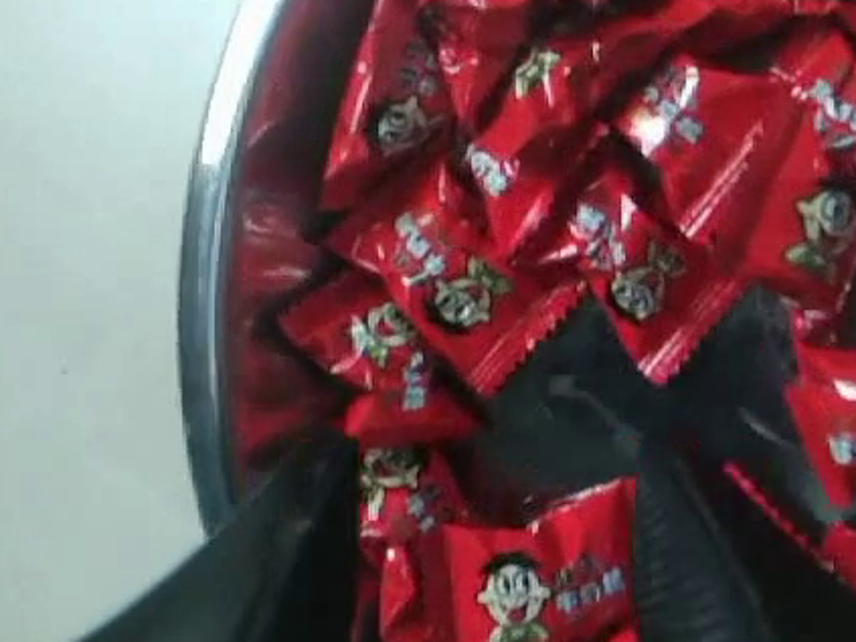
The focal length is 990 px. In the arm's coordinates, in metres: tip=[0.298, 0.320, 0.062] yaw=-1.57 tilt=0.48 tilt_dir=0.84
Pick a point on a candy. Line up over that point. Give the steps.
Candy: at (527, 596)
Spot straight below the gripper: (627, 393)
Error right in the image ≈ -0.012 m
Error up in the image ≈ -0.033 m
Image right, in the arm's axes = (cos(yaw), sin(yaw)) = (cos(-1.57), sin(-1.57)) = (0.001, -1.000)
Image up, in the arm's axes = (-sin(yaw), cos(yaw)) = (1.000, 0.001)
Move = error right × image right + error up × image up = -0.012 × (0.001, -1.000) + (-0.033) × (1.000, 0.001) = (-0.033, 0.012) m
Goal = tip + move = (0.298, 0.320) + (-0.033, 0.012) = (0.265, 0.332) m
Distance to move = √((-0.033)² + 0.012²) = 0.035 m
Already lined up (within 0.02 m)? 0.035 ≥ 0.02, so no
